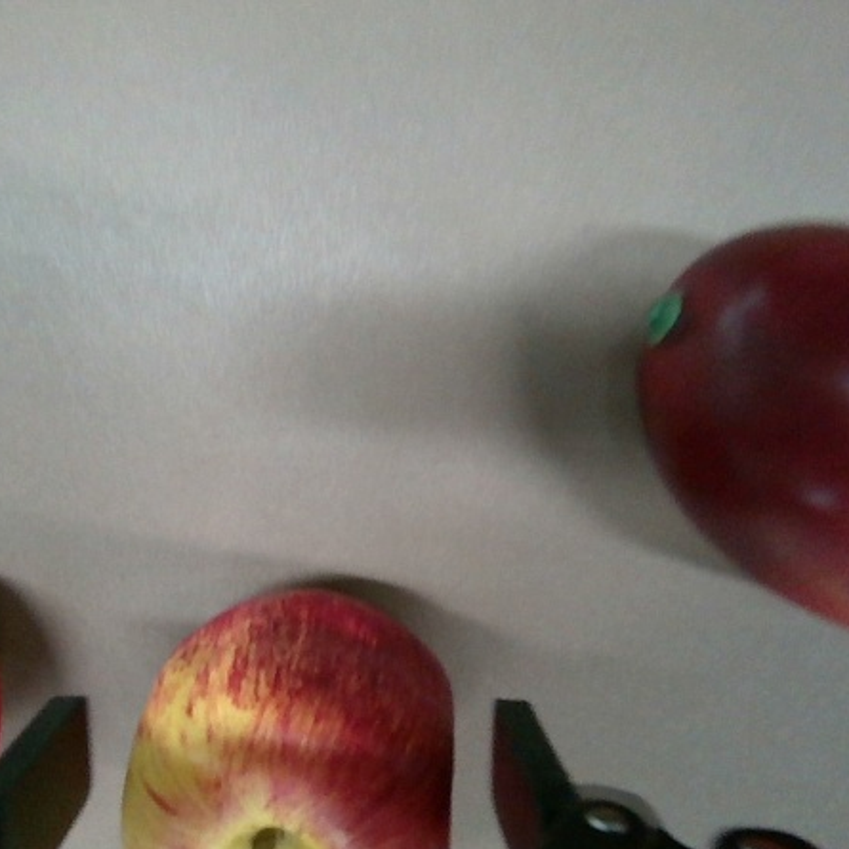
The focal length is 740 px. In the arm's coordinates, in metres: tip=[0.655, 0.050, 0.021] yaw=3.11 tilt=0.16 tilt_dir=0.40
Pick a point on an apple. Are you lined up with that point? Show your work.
Apple: at (289, 773)
Going straight down, the gripper lands at: (289, 745)
Offset right in the image: about 0.009 m
Offset up in the image: about 0.018 m, after correcting for the viewing angle (in raw pixels, the point is below the landing spot)
Image right, in the arm's axes = (cos(yaw), sin(yaw)) = (cos(3.11), sin(3.11)) = (-1.000, 0.032)
Image up, in the arm's axes = (-sin(yaw), cos(yaw)) = (-0.032, -1.000)
Move = offset right * image right + offset up * image up = 0.009 * (-1.000, 0.032) + 0.018 * (-0.032, -1.000) = (-0.010, -0.018) m
New position = tip + move = (0.655, 0.050) + (-0.010, -0.018) = (0.645, 0.032) m
Length of the move = sqrt((-0.010)^2 + (-0.018)^2) = 0.021 m
Lined up (within 0.02 m)? 0.021 >= 0.02, so no
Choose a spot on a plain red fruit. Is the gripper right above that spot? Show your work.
Plain red fruit: at (790, 371)
Going straight down, the gripper lands at: (289, 745)
Offset right in the image: about 0.087 m
Offset up in the image: about 0.083 m
Image right, in the arm's axes = (cos(yaw), sin(yaw)) = (cos(3.11), sin(3.11)) = (-1.000, 0.032)
Image up, in the arm's axes = (-sin(yaw), cos(yaw)) = (-0.032, -1.000)
Move = offset right * image right + offset up * image up = 0.087 * (-1.000, 0.032) + 0.083 * (-0.032, -1.000) = (-0.090, -0.080) m
New position = tip + move = (0.655, 0.050) + (-0.090, -0.080) = (0.565, -0.030) m
Length of the move = sqrt((-0.090)^2 + (-0.080)^2) = 0.120 m
Lined up (within 0.02 m)? 0.120 >= 0.02, so no
